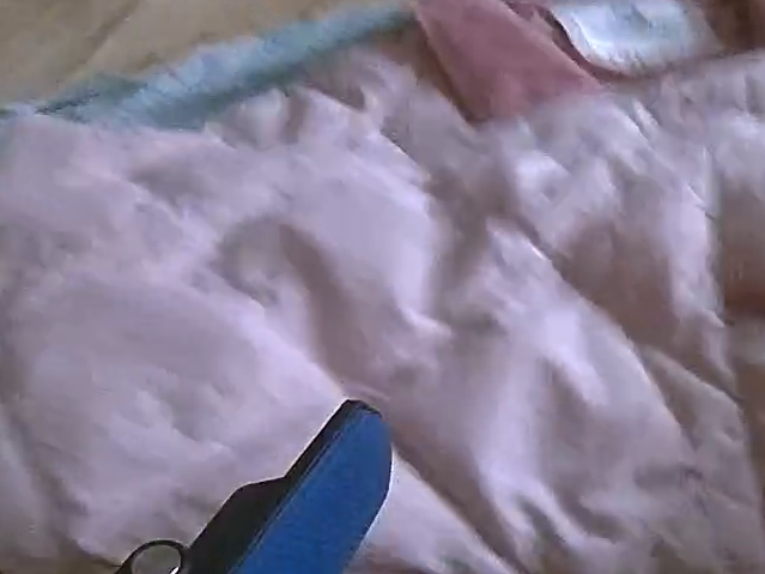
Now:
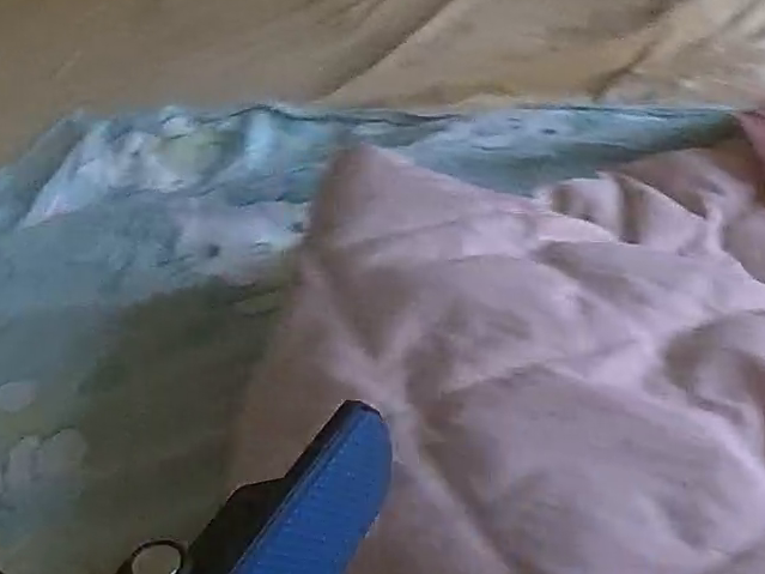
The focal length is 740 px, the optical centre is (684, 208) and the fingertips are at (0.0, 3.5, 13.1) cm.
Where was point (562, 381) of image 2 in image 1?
[123, 291]
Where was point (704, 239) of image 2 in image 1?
[363, 131]
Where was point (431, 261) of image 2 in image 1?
[29, 205]
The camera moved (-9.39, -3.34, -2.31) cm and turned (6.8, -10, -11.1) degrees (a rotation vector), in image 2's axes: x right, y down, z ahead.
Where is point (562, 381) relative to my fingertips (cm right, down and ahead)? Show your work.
Same point in image 1: (123, 291)
Lens distortion: too large to triangulate
Depth by eye: about 19.8 cm
Right of the camera: about -3.4 cm
Down from the camera: about 4.7 cm
From the fingertips = (right, down, depth) - fingertips = (-3.4, 4.7, 19.8) - (0.0, 3.5, 13.1) = (-3.4, 1.2, 6.7) cm
Would the fingertips close on that exact spot? no
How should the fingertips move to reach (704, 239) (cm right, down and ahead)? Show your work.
Same point in image 1: (363, 131)
Lens distortion: too large to triangulate
Depth by eye: about 35.5 cm
Right of the camera = (x - centre x) * depth / focal length = (704 - 684) * 35.5 / 740 = 1.0 cm
Down from the camera = (y - centre y) * depth / focal length = (239 - 208) * 35.5 / 740 = 1.5 cm
From the fingertips = (right, down, depth) - fingertips = (1.0, 1.5, 35.5) - (0.0, 3.5, 13.1) = (1.0, -2.0, 22.4) cm
Would the fingertips close on that exact spot? no
